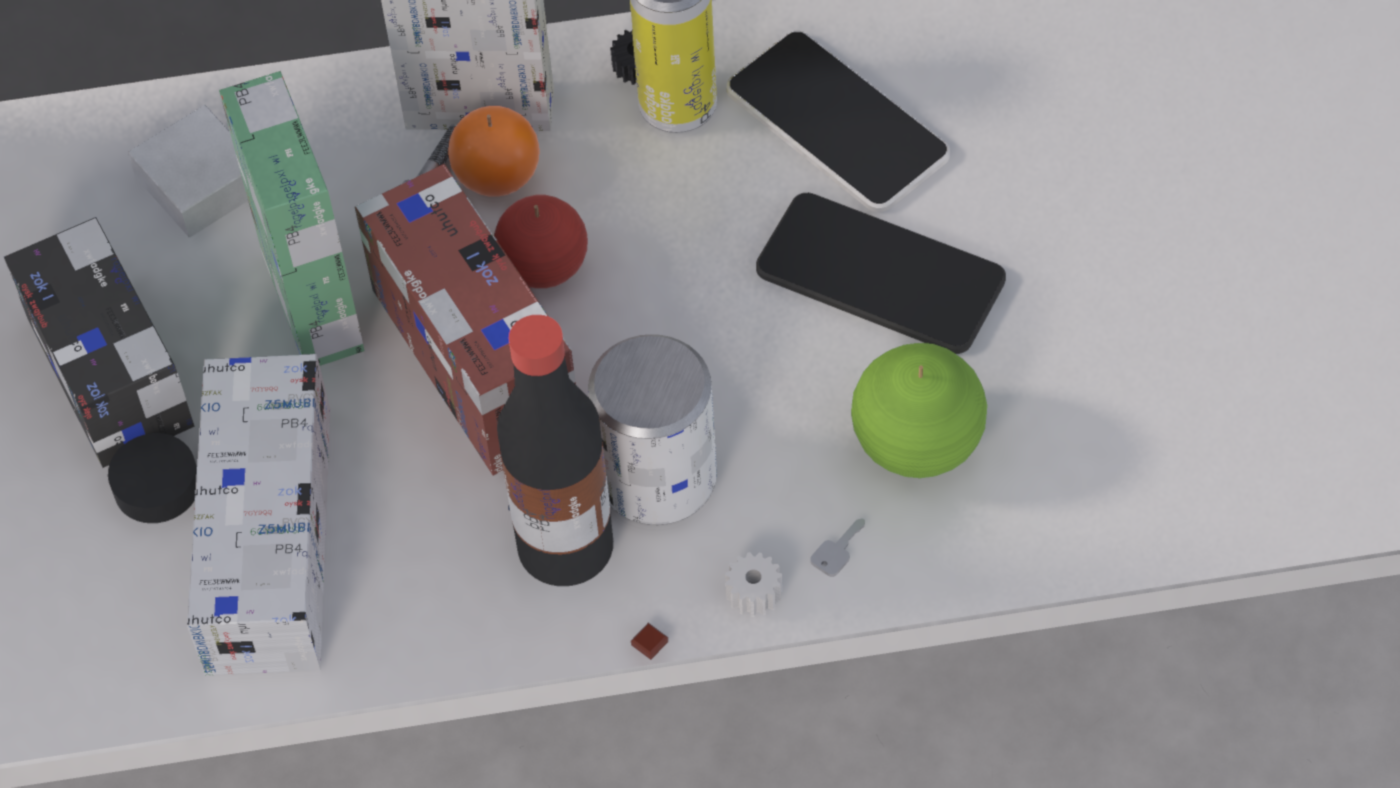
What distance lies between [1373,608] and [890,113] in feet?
2.678

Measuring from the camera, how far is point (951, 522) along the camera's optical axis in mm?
1923

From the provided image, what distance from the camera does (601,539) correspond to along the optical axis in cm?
188.6

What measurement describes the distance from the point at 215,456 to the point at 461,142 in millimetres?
285

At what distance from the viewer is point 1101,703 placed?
2620mm

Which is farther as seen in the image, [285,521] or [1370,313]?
[1370,313]

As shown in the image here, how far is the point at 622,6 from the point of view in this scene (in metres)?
2.490

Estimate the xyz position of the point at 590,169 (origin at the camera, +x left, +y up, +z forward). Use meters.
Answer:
(0.073, 0.150, 2.081)

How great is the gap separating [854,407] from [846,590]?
11.3cm

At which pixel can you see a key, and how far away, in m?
[835, 551], 1.911 m

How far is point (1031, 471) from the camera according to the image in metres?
1.941

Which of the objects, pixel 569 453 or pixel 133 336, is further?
pixel 133 336

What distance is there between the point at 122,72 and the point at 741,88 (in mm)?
607

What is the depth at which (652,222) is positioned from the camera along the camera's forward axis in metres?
2.056

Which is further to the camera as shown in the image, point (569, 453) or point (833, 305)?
point (833, 305)

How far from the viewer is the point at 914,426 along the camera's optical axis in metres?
1.883

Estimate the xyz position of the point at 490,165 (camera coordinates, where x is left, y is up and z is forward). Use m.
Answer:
(0.137, 0.149, 2.030)

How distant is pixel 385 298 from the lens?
200.4 centimetres

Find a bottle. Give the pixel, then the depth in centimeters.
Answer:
(553,462), 179.0 centimeters
